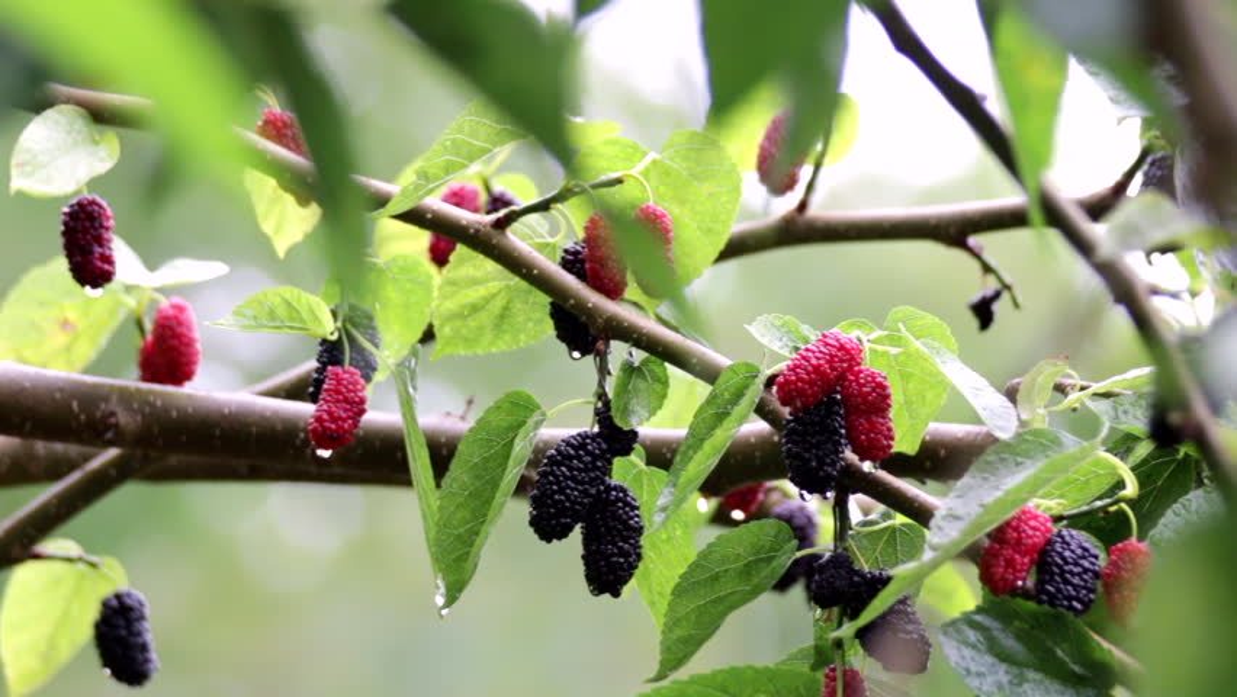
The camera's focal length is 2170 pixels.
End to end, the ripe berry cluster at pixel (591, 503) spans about 4 cm.
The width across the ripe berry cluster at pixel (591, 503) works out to 2 cm.
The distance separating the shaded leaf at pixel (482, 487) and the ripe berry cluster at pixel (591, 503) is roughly 3 cm.
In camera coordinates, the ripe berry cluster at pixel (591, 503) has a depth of 45 cm.
